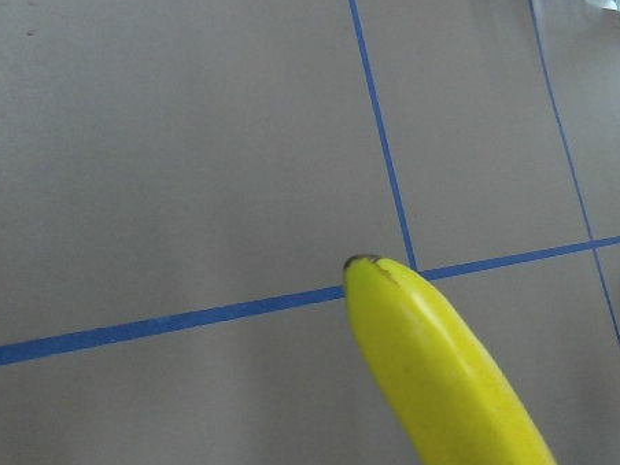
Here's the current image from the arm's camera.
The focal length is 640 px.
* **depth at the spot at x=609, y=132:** 101.3 cm
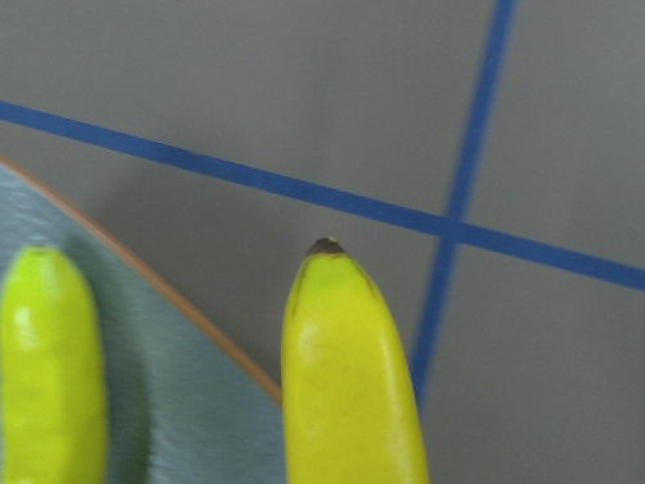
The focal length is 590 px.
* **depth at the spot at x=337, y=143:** 30.3 cm
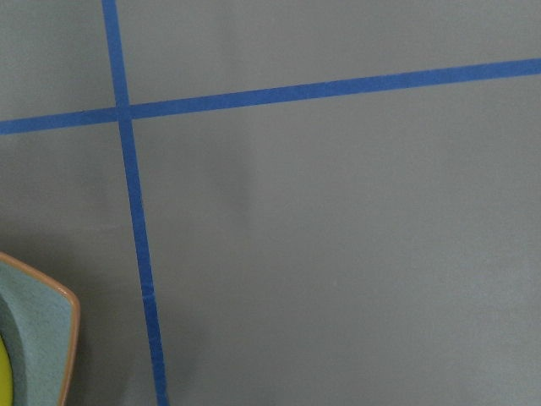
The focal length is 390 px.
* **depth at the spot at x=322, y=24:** 26.4 cm
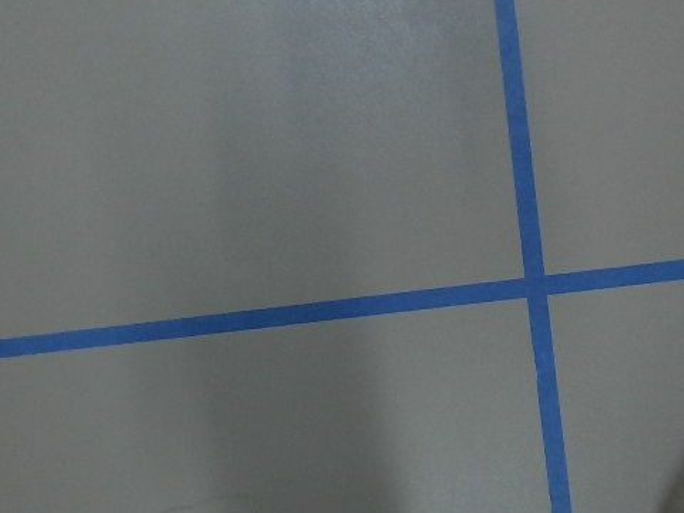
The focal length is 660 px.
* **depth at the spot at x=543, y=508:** 32.3 cm
